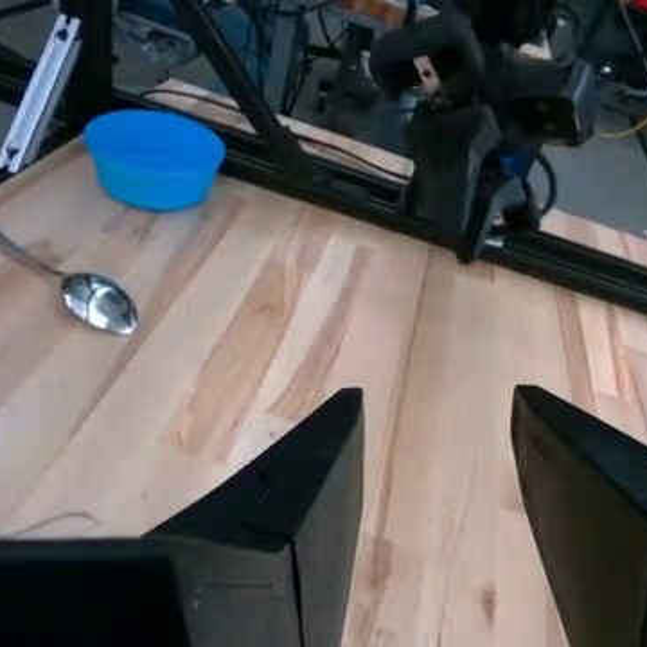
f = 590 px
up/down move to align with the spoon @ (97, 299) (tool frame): 8cm down
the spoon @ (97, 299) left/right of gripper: left
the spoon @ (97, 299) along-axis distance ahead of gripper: 30cm
